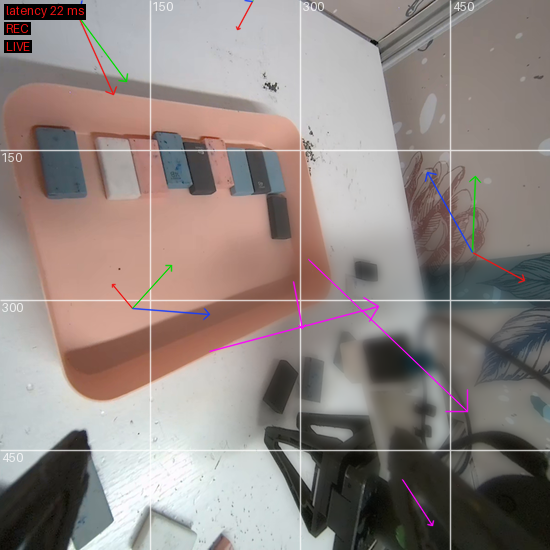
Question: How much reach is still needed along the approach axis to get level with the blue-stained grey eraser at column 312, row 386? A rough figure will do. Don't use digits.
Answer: eight inches

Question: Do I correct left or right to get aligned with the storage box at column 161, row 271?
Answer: left

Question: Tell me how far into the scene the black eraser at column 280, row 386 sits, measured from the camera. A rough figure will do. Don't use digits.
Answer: thirteen inches

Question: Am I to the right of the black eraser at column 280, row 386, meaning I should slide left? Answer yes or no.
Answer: no

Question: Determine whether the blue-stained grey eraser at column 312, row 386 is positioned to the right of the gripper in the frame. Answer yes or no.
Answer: yes

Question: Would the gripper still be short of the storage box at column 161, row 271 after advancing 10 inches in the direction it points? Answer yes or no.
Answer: no

